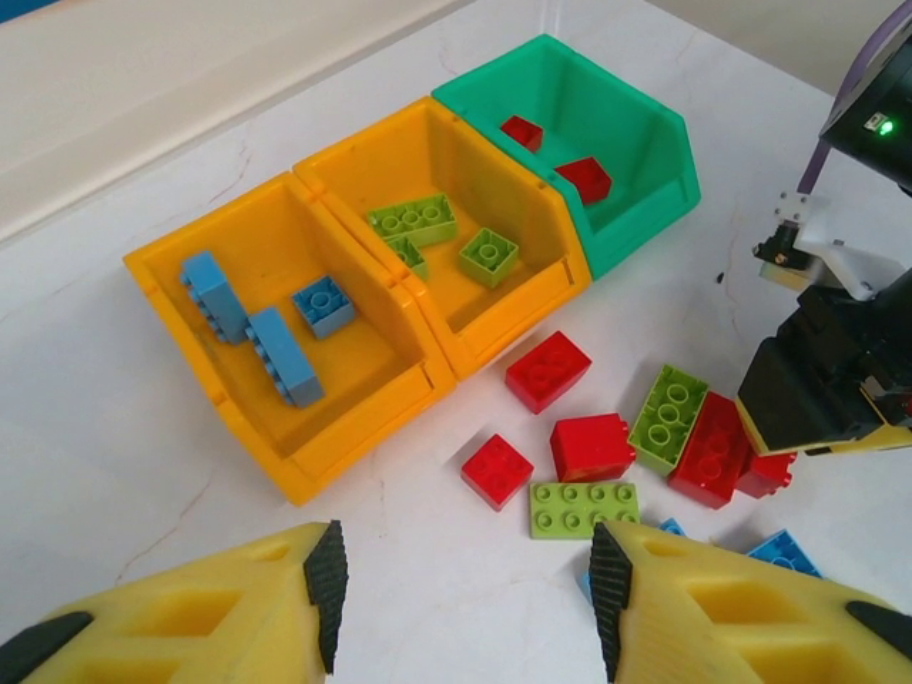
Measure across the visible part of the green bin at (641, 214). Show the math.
Real span ≈ 18.6 cm
Opposite edges: (508, 51), (663, 228)
Span in the image = √((663 − 508)² + (228 − 51)²) = 235 px
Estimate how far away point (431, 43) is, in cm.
57.8
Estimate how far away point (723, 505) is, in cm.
32.4
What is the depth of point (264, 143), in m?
0.50
